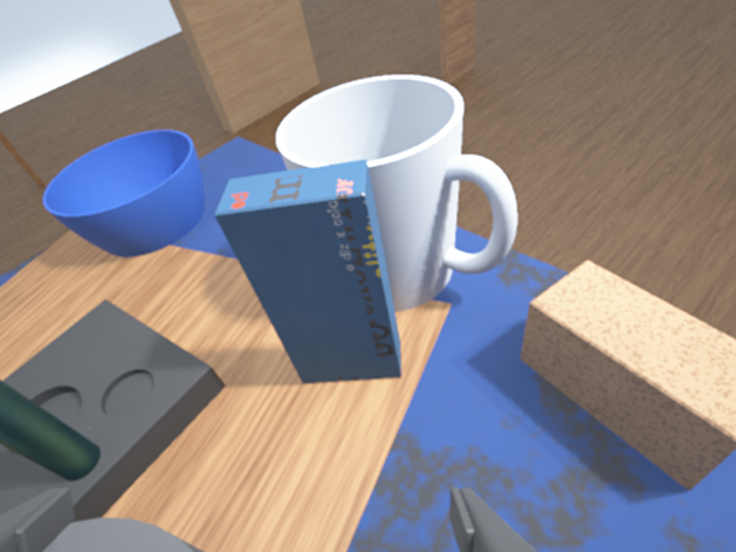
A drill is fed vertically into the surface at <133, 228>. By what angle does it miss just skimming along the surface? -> around 14°
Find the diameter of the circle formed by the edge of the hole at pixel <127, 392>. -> around 1 inch
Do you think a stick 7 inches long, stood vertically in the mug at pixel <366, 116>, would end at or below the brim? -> no
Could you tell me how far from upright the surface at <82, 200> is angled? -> around 15°
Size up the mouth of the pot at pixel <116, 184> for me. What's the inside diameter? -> around 4 inches
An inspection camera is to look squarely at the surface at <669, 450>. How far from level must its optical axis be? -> around 0°
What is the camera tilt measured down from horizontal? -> around 43°
